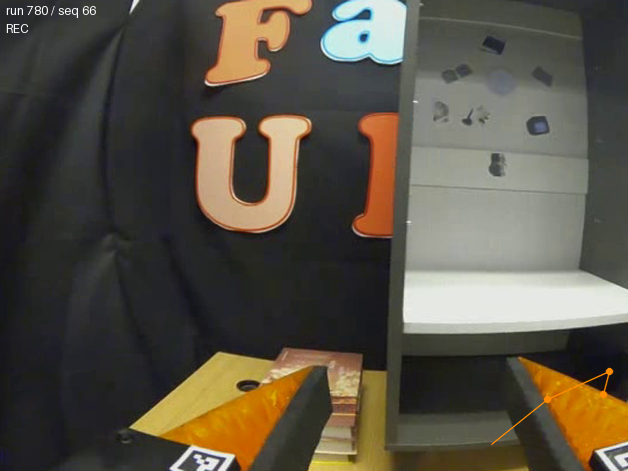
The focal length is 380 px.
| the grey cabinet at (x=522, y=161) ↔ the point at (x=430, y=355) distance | 43.8 centimetres |
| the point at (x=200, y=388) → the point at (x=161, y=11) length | 109.7 centimetres |
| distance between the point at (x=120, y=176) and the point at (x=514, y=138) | 93.2 centimetres |
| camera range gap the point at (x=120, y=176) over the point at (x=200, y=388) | 15.5 centimetres |
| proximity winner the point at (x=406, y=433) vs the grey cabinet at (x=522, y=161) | the point at (x=406, y=433) |
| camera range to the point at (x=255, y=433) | 10.3 centimetres |
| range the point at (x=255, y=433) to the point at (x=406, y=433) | 42.2 centimetres |
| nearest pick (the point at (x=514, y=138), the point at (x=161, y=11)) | the point at (x=514, y=138) |
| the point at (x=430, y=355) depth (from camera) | 63.3 centimetres |
